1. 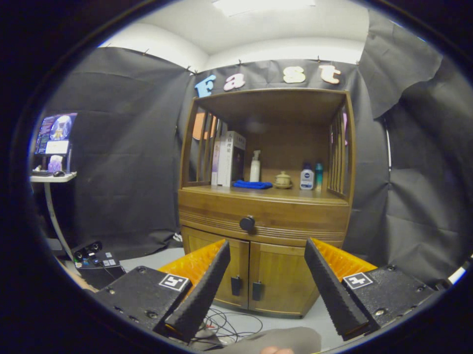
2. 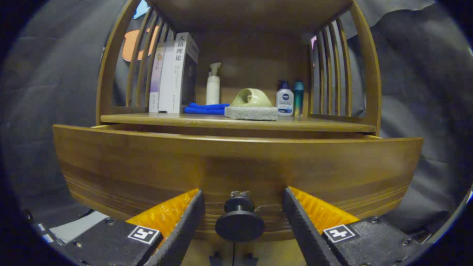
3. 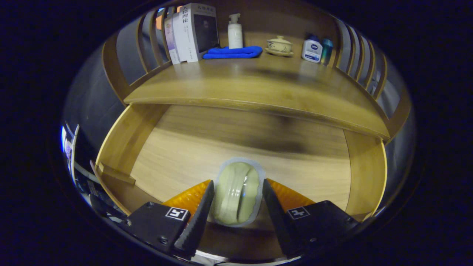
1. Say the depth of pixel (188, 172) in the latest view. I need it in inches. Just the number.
7.3
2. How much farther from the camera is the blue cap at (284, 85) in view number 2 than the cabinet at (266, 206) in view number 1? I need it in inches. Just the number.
5.0
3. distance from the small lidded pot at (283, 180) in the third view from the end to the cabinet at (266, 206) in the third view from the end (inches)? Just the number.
11.6
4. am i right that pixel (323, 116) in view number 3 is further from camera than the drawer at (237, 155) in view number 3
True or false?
False
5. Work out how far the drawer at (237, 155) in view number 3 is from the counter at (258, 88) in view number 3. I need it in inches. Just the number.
5.0
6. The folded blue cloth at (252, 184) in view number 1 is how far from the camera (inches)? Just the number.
26.0
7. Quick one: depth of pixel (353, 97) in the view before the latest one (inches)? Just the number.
32.8
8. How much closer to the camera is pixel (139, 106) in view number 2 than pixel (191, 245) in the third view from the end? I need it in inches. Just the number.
5.4
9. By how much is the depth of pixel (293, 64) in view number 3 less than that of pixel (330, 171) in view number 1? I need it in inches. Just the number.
15.8
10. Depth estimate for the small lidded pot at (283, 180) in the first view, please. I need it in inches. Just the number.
26.7
